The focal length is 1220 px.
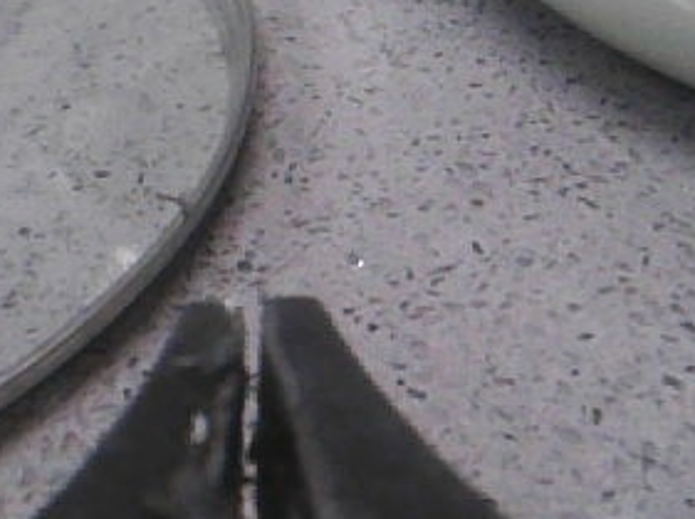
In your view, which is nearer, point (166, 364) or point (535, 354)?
point (166, 364)

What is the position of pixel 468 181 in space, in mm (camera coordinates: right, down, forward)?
(22, -14, 222)

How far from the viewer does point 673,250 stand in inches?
8.27

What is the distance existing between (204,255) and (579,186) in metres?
0.069

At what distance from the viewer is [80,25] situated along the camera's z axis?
25.7cm

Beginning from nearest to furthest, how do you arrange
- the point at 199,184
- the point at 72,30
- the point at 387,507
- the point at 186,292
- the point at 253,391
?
the point at 387,507 → the point at 253,391 → the point at 186,292 → the point at 199,184 → the point at 72,30

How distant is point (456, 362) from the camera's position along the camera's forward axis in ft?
0.620

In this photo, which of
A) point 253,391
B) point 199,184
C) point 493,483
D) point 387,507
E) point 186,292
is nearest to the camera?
point 387,507

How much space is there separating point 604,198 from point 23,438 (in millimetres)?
108

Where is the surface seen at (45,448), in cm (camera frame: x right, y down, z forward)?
(-4.2, 2.6, 17.3)

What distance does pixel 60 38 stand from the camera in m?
0.253

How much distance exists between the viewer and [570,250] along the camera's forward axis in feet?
0.685

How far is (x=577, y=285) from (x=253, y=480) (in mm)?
103

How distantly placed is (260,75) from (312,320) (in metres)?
0.144

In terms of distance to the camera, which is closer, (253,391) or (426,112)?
(253,391)

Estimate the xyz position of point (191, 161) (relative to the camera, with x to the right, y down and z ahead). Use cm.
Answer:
(-2.9, -1.8, 22.3)

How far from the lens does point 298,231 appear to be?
0.210m

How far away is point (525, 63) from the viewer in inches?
9.91

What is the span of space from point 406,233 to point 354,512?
0.135 m

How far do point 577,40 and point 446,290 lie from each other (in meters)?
0.085

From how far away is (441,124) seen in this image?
9.23 inches

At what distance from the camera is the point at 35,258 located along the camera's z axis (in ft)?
0.659

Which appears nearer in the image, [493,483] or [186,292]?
[493,483]
